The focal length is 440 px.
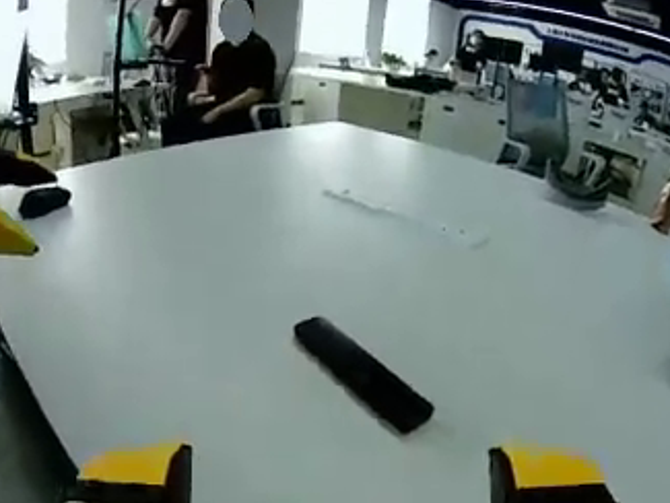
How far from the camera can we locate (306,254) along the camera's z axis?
564 mm

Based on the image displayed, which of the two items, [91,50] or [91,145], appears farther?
[91,50]

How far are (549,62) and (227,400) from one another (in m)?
6.064

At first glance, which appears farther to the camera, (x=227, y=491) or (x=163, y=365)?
(x=163, y=365)

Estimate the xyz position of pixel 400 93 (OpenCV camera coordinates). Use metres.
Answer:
(0.524, -1.262, 3.289)

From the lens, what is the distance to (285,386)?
348 millimetres

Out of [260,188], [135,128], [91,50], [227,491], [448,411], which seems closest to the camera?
[227,491]

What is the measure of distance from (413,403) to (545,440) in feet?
0.391

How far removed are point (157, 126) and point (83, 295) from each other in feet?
7.970

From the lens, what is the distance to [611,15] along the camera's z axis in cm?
454.9

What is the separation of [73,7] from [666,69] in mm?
7538

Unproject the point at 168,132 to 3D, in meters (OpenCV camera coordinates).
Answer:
(-1.021, -0.725, 2.453)

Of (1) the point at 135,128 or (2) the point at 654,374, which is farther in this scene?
(1) the point at 135,128

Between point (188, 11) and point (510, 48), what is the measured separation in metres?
4.376

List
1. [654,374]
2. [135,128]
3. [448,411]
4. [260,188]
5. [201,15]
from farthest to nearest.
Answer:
[201,15] > [135,128] > [260,188] > [654,374] > [448,411]

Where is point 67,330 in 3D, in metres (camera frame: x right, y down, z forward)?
(-0.267, 0.078, 0.369)

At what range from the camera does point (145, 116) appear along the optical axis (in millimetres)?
2387

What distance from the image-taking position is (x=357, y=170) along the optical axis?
93.9 centimetres

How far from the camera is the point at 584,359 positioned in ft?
1.327

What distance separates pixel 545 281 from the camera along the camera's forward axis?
55.5 cm

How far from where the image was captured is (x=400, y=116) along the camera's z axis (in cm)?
340.5

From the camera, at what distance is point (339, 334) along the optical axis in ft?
1.306

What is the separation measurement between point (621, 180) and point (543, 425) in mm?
2985
